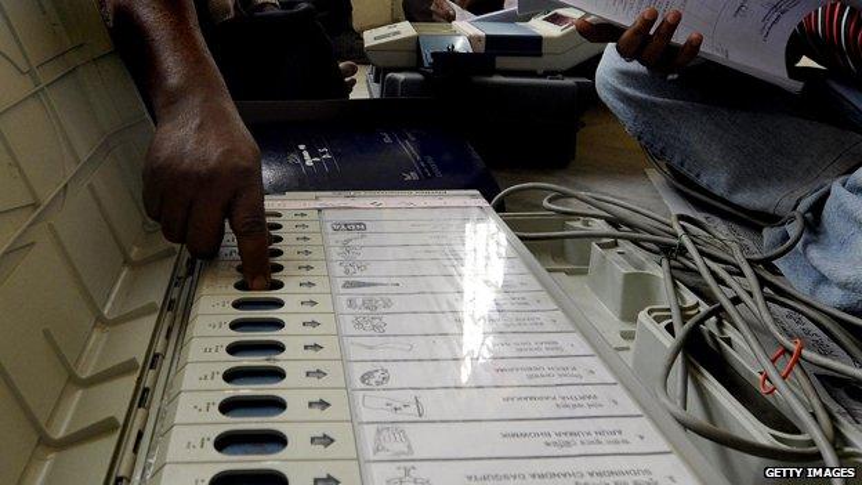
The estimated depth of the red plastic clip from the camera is 0.584 meters.
